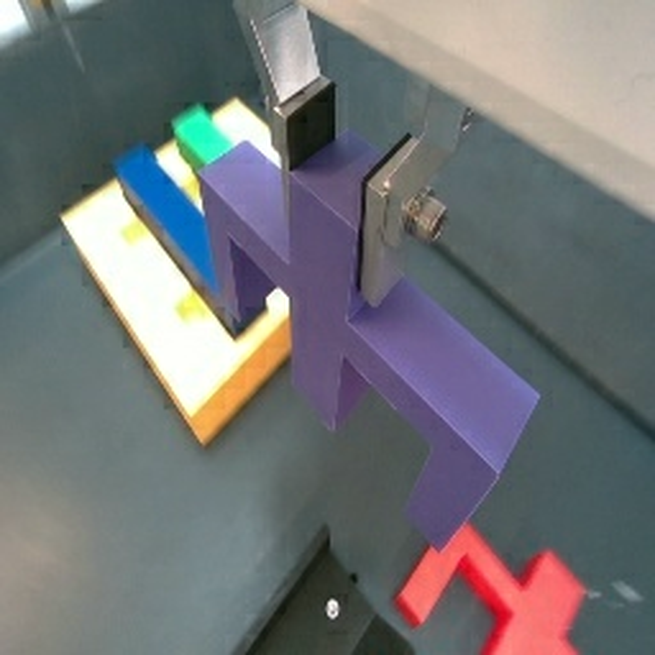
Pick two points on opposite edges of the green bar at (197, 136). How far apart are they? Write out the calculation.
Real span ≈ 4.5 cm
Opposite edges: (179, 152), (213, 125)
Span in the image = sqrt((213 - 179)^2 + (152 - 125)^2) = 43 px
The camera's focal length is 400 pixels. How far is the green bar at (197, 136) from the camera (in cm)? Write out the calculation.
Distance from the camera = focal length * real span / span in the image = 400 * 4.5 / 43 = 41.9 cm
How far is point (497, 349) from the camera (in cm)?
41.7
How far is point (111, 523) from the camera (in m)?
0.33
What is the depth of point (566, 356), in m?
0.41
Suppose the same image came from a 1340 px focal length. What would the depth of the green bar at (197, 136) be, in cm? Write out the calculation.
Distance from the camera = focal length * real span / span in the image = 1340 * 4.5 / 43 = 140.2 cm
